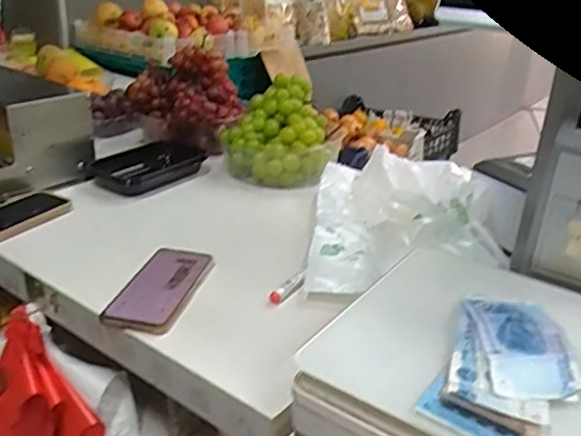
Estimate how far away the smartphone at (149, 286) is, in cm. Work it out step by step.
Edge pixels: (100, 320), (212, 256)
Real span parallel to the image plane ≈ 15.1 cm
Apparent span = √((212 - 100)² + (320 - 256)²) = 129 px
Focal length ≈ 590 px
Depth = focal length · real span / apparent span = 590 · 15.1 / 129 = 69.1 cm
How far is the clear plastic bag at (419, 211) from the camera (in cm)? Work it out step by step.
Edge pixels: (307, 263), (509, 263)
Real span parallel to the image plane ≈ 27.8 cm
Apparent span = 509 - 307 = 202 px
Depth = focal length · real span / apparent span = 590 · 27.8 / 202 = 81.2 cm
